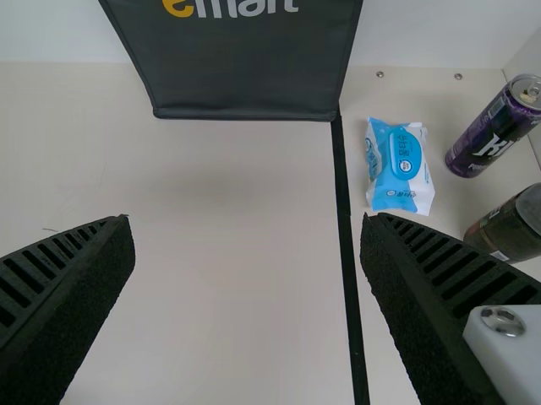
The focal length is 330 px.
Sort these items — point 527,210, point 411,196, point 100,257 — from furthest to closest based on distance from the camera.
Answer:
point 411,196 → point 527,210 → point 100,257

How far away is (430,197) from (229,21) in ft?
1.114

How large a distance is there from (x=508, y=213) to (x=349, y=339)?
0.232 meters

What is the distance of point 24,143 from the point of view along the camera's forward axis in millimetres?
516

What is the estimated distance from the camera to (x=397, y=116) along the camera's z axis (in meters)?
0.551

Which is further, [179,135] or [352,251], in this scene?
[179,135]

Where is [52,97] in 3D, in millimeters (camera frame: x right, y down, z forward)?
(-369, -177, 555)

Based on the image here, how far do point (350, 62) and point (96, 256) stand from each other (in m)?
0.600

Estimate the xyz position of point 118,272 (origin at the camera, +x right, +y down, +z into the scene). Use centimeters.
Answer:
(-4.7, 2.2, 10.1)

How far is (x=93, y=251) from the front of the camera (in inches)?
3.50

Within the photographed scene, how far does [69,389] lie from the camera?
375 mm

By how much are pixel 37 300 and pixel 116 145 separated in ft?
1.631

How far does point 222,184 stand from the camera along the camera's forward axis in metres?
0.491

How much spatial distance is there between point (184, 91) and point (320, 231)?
0.946 ft

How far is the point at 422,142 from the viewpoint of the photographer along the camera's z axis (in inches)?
18.70

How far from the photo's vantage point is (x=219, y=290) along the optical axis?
426mm

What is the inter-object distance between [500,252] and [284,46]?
366 mm

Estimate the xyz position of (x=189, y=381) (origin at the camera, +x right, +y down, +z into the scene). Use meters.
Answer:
(-0.094, 0.209, 0.381)

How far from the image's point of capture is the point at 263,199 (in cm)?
48.2

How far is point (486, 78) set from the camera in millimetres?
591

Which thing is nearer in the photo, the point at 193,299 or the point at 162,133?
the point at 193,299

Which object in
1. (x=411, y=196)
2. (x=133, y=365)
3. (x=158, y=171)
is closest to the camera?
(x=133, y=365)

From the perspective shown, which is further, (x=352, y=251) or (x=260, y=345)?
(x=352, y=251)
